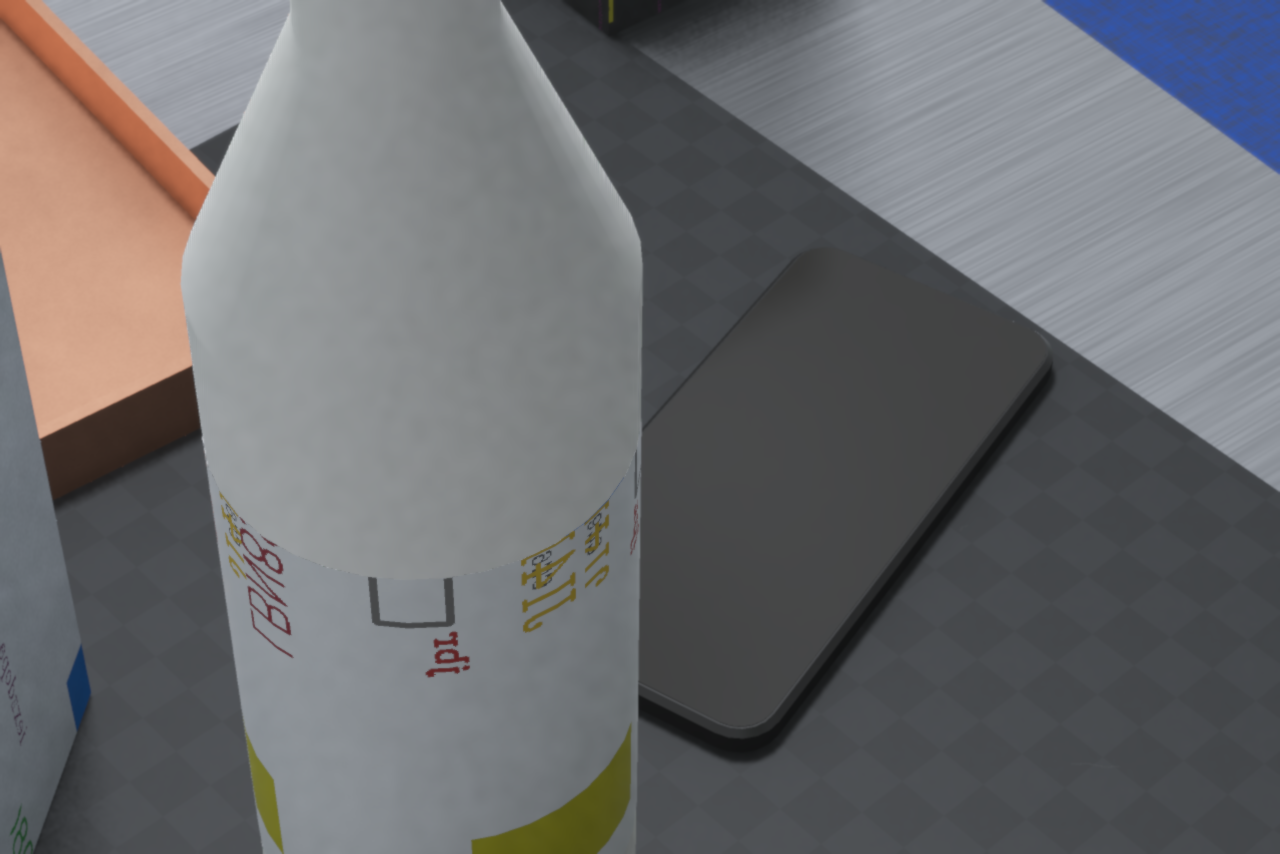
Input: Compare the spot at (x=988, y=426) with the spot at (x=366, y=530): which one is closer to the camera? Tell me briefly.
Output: Going with the spot at (x=366, y=530).
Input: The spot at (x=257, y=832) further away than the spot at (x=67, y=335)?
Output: No
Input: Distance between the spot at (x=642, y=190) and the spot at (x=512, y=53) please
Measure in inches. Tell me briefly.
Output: ~13.1 inches
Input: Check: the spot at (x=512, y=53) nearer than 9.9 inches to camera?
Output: No
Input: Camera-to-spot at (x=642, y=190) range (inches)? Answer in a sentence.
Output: It's about 30.2 inches away.
